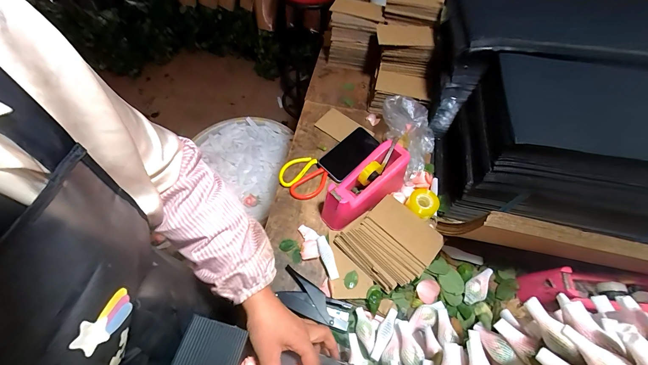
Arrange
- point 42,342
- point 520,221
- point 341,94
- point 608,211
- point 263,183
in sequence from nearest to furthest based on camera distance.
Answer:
point 42,342
point 520,221
point 608,211
point 341,94
point 263,183

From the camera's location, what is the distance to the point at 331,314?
504mm

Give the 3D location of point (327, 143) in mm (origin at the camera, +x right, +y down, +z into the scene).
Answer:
(9, -98, 712)

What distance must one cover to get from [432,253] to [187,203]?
452 millimetres

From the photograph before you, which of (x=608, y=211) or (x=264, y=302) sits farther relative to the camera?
(x=608, y=211)

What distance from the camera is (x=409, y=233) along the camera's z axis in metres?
0.582

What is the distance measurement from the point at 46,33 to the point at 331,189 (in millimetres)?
419

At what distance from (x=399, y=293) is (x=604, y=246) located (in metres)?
0.316

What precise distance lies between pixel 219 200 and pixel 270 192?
0.759 m

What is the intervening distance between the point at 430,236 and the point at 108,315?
1.689 feet

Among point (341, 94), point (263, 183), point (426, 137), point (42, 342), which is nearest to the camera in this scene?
point (42, 342)

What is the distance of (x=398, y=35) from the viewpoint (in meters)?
0.737

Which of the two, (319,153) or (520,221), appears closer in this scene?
(520,221)

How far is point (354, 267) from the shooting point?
0.558 metres

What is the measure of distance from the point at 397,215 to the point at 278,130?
80.7 centimetres

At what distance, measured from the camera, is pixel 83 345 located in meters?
0.201

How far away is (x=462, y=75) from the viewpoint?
23.48 inches

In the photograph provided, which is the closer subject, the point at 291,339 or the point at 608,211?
the point at 291,339

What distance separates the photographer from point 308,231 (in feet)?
1.958

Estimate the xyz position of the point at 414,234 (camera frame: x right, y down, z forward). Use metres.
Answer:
(0.184, 0.106, 0.578)

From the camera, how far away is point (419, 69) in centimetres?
74.0

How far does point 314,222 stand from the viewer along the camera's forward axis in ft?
2.007

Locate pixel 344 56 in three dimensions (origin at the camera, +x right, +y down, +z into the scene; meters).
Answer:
(0.059, -0.360, 0.812)
